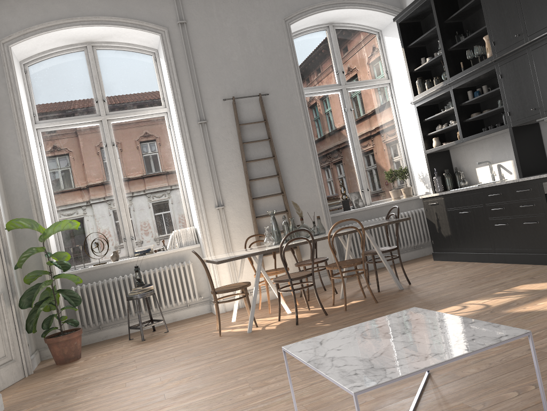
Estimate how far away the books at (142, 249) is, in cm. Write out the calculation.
Edge pixels: (134, 250), (153, 248)
Real size ~ 24.5 cm
Apparent size = sqrt((153 - 134)**2 + (250 - 248)**2) = 19 px
Focal length ~ 470 px
Distance from the camera = focal length * real size / apparent size = 470 * 24.5 / 19 = 606.1 cm
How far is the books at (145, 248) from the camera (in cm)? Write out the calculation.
Edge pixels: (134, 248), (153, 247)
Real size ~ 25.6 cm
Apparent size = sqrt((153 - 134)**2 + (248 - 247)**2) = 19 px
Distance from the camera = focal length * real size / apparent size = 470 * 25.6 / 19 = 633.3 cm
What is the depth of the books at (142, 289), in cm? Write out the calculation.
Edge pixels: (129, 293), (153, 287)
Real size ~ 30.6 cm
Apparent size = sqrt((153 - 129)**2 + (293 - 287)**2) = 25 px
Distance from the camera = focal length * real size / apparent size = 470 * 30.6 / 25 = 575.3 cm
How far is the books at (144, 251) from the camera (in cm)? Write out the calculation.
Edge pixels: (134, 252), (154, 250)
Real size ~ 26.4 cm
Apparent size = sqrt((154 - 134)**2 + (252 - 250)**2) = 20 px
Distance from the camera = focal length * real size / apparent size = 470 * 26.4 / 20 = 620.4 cm
